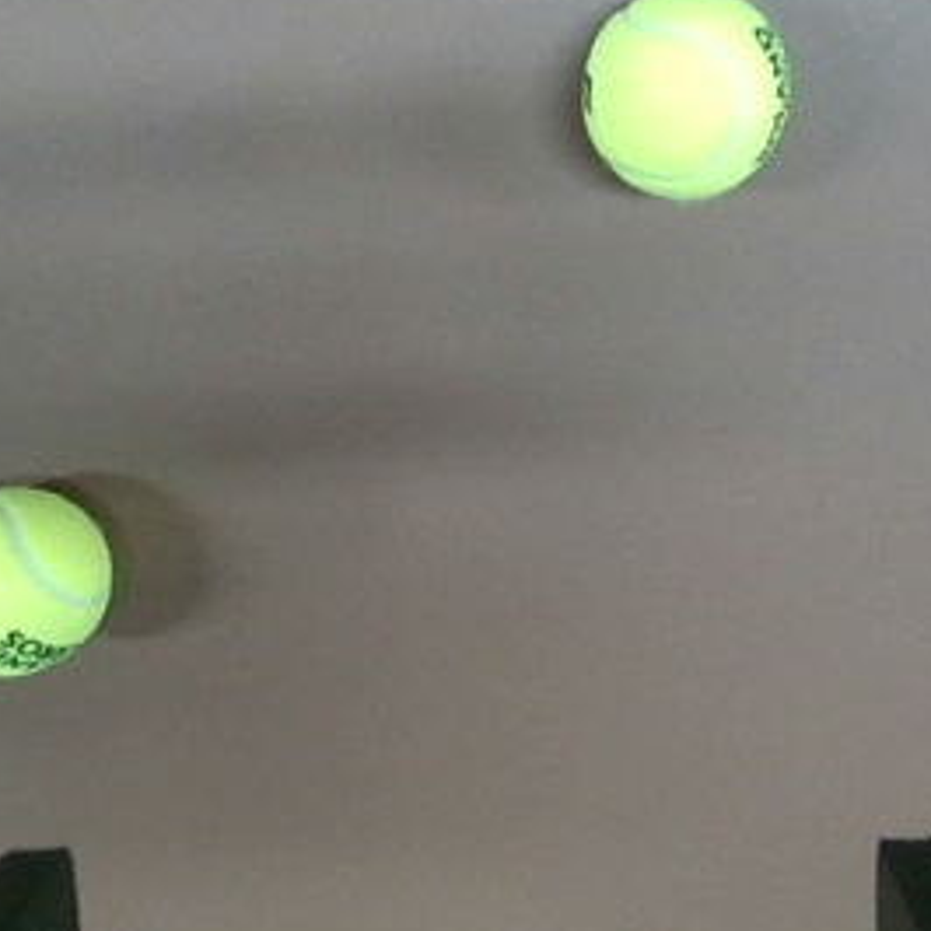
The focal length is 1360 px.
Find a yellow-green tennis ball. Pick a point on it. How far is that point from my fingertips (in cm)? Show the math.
Where the fingertips would meet: at (478, 866), depth ≈ 16.4 cm
Yellow-green tennis ball: at (687, 78), depth ≈ 41.2 cm
Forward = object depth - fingertip depth = 41.2 - 16.4 = 24.8 cm
Right of the fingertips ≈ 4.7 cm
Down from the fingertips ≈ -14.9 cm
Straight-line distance = √(forward² + right² + down²) = √(24.8² + 4.7² + (-14.9)²) = 29.3 cm
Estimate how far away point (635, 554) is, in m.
0.519
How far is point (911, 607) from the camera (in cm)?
52.2
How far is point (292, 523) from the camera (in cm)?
51.9
